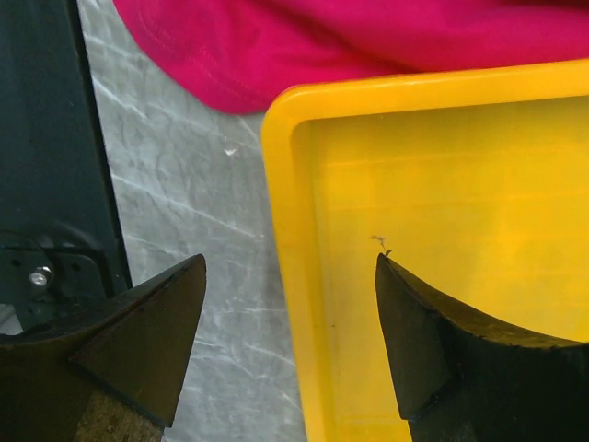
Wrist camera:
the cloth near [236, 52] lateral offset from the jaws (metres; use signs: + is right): -0.027
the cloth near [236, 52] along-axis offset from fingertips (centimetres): 9.1
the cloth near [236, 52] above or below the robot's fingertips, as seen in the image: above
